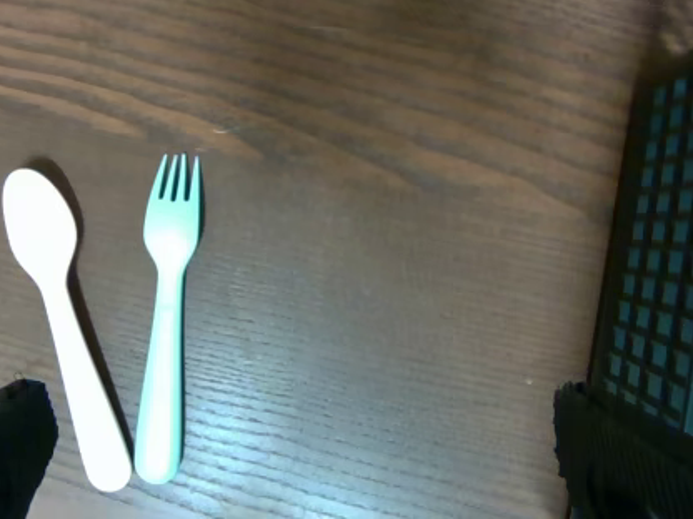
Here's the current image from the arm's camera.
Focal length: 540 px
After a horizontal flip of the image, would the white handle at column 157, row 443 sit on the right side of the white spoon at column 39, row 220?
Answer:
no
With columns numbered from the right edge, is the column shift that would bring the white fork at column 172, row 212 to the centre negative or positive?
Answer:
negative
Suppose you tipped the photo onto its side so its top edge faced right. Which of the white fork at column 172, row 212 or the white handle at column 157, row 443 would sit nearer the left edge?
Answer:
the white handle
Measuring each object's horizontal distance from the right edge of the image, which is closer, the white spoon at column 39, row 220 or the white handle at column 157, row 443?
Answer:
the white handle
